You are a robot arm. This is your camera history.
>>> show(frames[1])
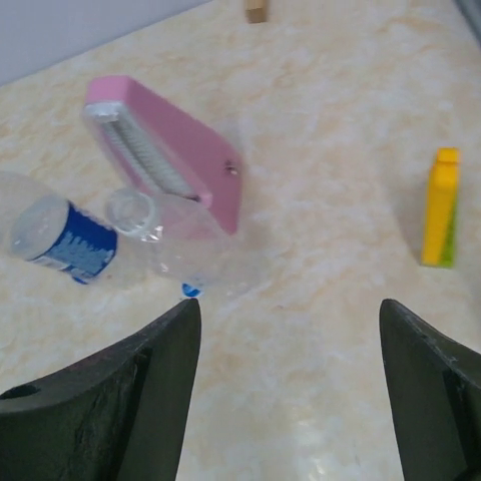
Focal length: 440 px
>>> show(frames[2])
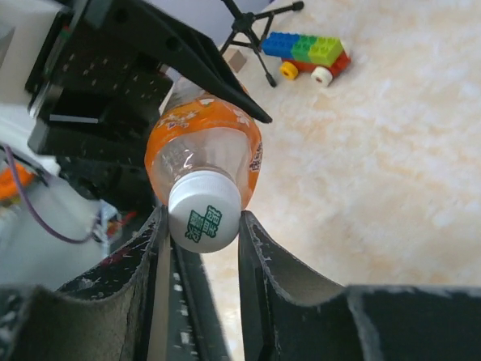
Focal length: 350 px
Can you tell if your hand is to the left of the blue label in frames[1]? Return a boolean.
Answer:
false
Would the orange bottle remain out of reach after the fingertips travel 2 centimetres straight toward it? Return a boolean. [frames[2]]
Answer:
true
